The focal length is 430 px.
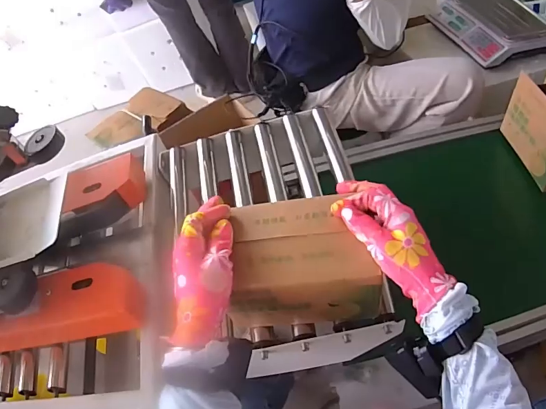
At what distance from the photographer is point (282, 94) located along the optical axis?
1146 mm

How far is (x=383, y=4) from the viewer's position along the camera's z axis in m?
0.937

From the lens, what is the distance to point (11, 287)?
1.622ft

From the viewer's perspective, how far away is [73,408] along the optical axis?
19.45 inches

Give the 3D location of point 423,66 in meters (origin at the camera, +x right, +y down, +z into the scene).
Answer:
(0.394, -0.358, 0.996)

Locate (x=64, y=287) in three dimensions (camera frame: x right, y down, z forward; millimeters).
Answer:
(-289, 111, 530)

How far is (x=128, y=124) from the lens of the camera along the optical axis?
1.257 meters

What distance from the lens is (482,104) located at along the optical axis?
3.128ft

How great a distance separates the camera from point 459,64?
966 mm

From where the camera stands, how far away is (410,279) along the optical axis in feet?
1.295

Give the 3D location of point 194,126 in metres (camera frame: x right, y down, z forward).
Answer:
(-0.214, -0.224, 1.181)

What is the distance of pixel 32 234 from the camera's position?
0.515 m
